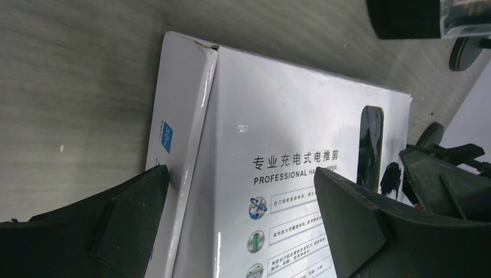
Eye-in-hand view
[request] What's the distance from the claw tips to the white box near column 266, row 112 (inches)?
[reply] 1.5
